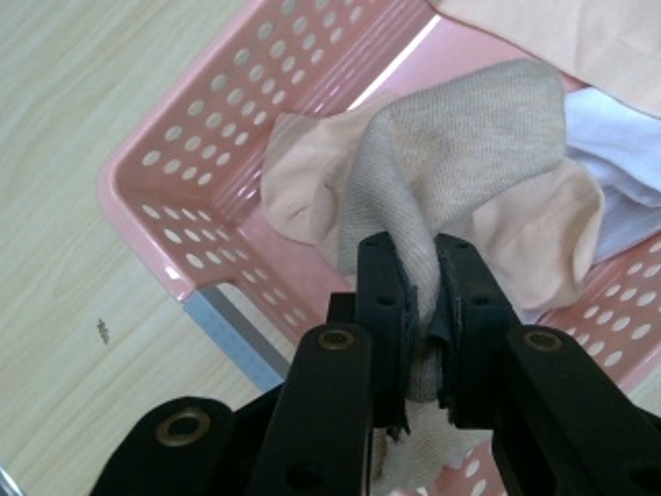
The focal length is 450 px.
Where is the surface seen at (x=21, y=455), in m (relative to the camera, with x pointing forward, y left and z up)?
(0.303, 0.195, -0.132)

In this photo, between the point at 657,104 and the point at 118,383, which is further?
the point at 118,383

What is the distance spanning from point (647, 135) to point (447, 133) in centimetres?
16.5

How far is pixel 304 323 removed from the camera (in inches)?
9.22

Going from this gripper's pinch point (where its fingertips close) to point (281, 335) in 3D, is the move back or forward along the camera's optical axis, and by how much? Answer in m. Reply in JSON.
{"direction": "forward", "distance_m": 0.109}

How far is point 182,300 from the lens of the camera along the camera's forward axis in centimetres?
18.8

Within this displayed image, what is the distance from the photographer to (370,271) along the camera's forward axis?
9.3 cm

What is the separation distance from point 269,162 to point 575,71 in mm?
173

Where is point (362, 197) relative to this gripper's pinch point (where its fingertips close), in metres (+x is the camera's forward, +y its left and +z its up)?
(0.005, 0.012, 0.021)

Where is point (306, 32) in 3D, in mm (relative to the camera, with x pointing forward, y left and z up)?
(218, 11, 104)

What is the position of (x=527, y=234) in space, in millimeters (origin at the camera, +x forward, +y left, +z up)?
(215, -99, 7)

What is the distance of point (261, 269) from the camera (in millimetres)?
251

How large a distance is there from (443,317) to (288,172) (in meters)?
0.18

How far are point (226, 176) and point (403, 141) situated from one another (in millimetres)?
171

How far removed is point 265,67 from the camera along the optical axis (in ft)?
0.71

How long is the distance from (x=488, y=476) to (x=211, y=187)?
0.20 m

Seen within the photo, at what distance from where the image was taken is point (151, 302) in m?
0.28

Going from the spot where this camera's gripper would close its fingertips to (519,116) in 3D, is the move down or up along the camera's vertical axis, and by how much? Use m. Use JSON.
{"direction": "up", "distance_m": 0.041}

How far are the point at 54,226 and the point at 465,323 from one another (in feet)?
0.97

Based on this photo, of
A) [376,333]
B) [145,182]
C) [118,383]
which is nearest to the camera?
[376,333]

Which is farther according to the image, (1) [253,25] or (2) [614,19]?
(2) [614,19]

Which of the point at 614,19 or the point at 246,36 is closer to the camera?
the point at 246,36

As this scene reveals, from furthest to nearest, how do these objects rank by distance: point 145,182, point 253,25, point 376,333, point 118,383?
point 118,383, point 145,182, point 253,25, point 376,333

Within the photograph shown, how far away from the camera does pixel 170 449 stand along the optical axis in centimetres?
5.6

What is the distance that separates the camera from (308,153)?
25.2 cm

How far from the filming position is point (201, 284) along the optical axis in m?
0.19

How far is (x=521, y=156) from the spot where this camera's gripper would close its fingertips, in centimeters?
4.3
